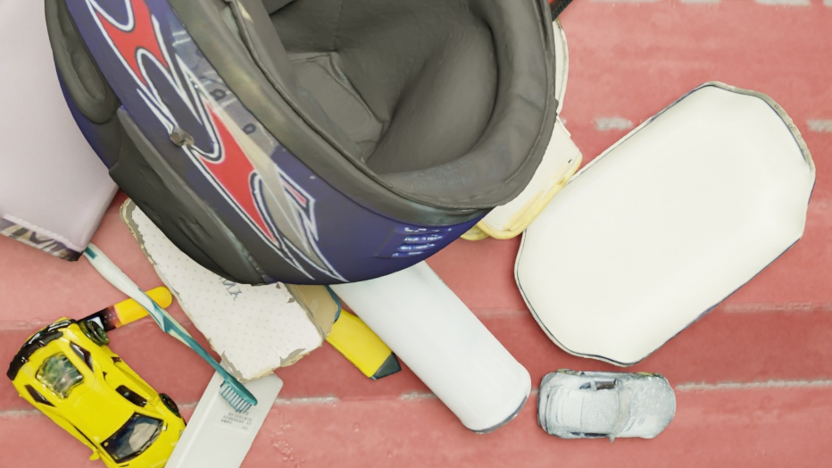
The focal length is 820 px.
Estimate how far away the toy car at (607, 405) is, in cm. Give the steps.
Edge pixels: (538, 403), (675, 409)
Actual span ≈ 11.4 cm
Span in pixels = √((675 - 538)² + (409 - 403)²) = 137 px
Depth = focal length × actual span / span in pixels = 820 × 11.4 / 137 = 68.2 cm
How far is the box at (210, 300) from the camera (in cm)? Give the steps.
Edge pixels: (119, 214), (337, 310)
Actual span ≈ 17.8 cm
Span in pixels = √((337 - 119)² + (310 - 214)²) = 238 px
Depth = focal length × actual span / span in pixels = 820 × 17.8 / 238 = 61.3 cm
